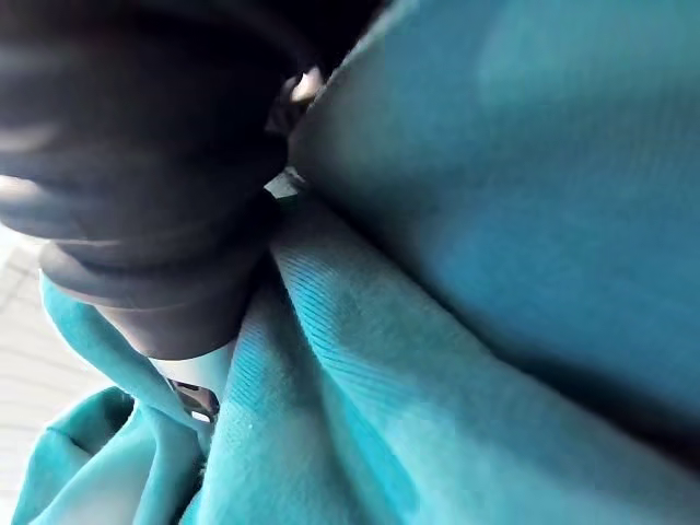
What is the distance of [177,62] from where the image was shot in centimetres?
4.7

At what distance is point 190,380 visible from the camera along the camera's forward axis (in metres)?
0.07

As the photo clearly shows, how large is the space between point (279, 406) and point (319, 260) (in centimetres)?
2.8

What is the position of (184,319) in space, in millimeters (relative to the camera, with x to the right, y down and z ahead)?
(-31, 9, 65)

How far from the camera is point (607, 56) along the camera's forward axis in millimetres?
37

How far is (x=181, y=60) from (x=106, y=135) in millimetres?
15

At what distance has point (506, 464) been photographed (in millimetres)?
48

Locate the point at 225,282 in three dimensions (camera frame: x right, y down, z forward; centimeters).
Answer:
(-2.2, 0.2, 6.3)

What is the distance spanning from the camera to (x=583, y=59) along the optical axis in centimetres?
3.9

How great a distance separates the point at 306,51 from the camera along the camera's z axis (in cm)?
6.0

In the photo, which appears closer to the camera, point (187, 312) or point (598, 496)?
point (598, 496)

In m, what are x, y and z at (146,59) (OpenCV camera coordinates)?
(-0.026, -0.029, 0.045)

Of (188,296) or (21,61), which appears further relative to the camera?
(188,296)

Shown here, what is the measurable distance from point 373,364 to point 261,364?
2.2 centimetres

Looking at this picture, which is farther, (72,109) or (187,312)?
(187,312)

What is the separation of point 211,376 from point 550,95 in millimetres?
78

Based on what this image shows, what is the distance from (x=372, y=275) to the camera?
0.06m

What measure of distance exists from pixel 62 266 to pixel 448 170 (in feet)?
0.23

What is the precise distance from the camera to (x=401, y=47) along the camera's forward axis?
0.05 meters

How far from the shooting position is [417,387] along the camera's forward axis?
0.06 meters

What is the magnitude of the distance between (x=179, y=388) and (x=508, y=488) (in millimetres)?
67
